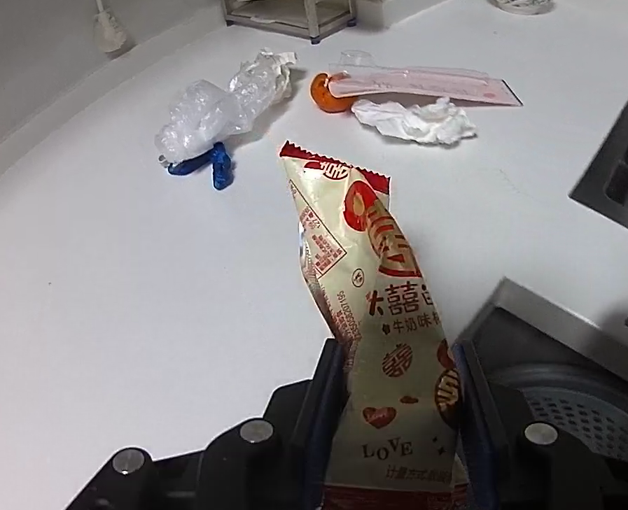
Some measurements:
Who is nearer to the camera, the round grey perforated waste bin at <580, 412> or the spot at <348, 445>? spot at <348, 445>
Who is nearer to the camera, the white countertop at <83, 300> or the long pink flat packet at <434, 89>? white countertop
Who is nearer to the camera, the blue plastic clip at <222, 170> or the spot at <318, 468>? spot at <318, 468>
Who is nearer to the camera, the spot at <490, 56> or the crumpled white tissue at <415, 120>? crumpled white tissue at <415, 120>
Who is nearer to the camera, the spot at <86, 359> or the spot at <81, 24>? spot at <86, 359>
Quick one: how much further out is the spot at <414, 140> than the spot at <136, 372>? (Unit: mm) 84
